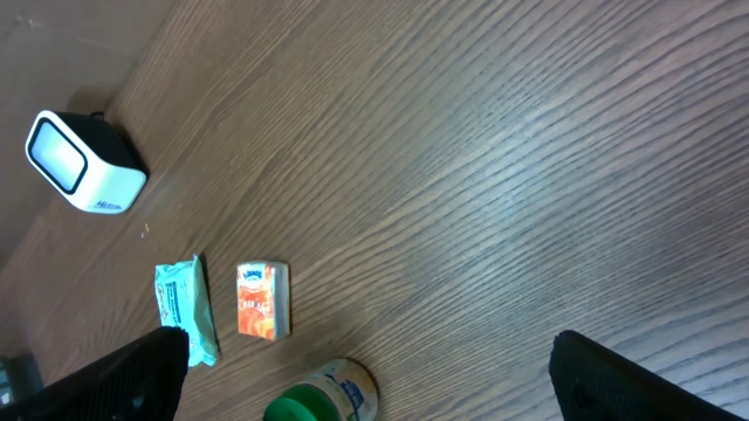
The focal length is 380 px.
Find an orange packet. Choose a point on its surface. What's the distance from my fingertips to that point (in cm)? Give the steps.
Where the fingertips would meet: at (370, 348), depth ≈ 9.5 cm
Orange packet: at (261, 275), depth ≈ 38.2 cm
Ahead = object depth - fingertip depth = 38.2 - 9.5 = 28.7 cm
Right of the fingertips ≈ -11.0 cm
Down from the fingertips ≈ 3.2 cm
Straight-line distance = √(ahead² + right² + down²) = √(28.7² + (-11.0)² + 3.2²) = 30.9 cm
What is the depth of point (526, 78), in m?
0.281
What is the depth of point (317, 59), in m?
0.372
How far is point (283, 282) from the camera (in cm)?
38.9
